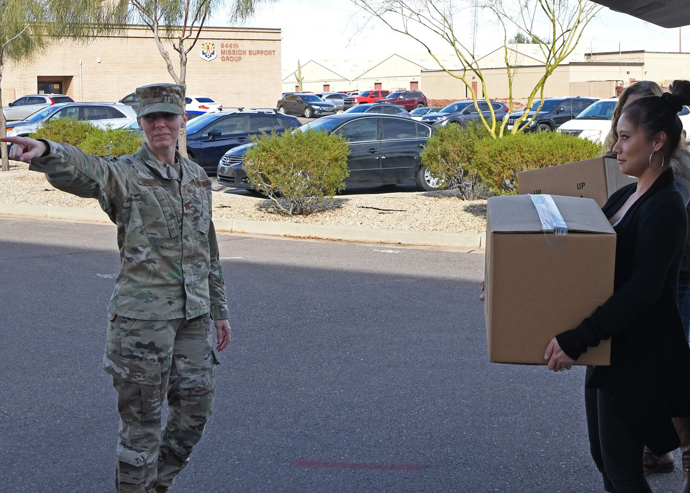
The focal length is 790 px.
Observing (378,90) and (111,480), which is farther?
(378,90)

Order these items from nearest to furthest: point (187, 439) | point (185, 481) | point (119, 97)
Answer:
point (187, 439)
point (185, 481)
point (119, 97)

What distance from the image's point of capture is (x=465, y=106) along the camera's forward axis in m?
36.5

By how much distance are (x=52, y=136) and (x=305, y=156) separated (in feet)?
30.0

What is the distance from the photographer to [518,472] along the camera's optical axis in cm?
388

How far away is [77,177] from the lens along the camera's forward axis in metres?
2.69

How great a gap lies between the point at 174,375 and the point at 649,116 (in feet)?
6.79

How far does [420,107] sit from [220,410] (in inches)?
1973

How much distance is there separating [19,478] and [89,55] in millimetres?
45515

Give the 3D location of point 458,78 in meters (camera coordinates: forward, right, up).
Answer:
(14.43, 2.09, 3.09)

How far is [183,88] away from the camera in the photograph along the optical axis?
3539 millimetres

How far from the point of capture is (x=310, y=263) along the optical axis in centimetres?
911

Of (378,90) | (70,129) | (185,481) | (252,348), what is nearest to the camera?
(185,481)

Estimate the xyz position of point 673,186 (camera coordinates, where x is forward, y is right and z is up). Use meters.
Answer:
(2.75, 1.15, 0.21)

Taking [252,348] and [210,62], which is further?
[210,62]

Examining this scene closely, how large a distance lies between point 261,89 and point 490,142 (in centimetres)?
4175

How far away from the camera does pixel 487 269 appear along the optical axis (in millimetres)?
2863

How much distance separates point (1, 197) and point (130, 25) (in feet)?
13.7

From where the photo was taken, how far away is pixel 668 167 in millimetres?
2809

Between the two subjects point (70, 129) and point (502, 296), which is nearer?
point (502, 296)

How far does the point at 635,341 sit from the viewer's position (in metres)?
2.72

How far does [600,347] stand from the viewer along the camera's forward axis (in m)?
2.67

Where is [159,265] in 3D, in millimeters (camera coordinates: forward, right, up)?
(3045, -718, -74)
